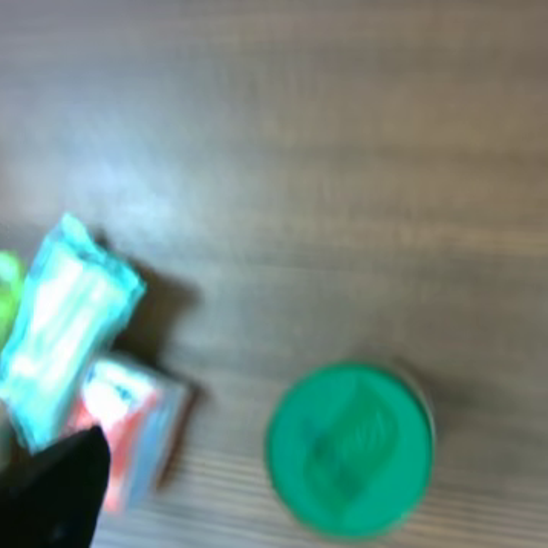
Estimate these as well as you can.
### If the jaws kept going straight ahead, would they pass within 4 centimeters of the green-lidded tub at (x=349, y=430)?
nope

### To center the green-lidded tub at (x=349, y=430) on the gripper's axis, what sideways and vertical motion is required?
right by 0.1 centimeters, then down by 5.9 centimeters

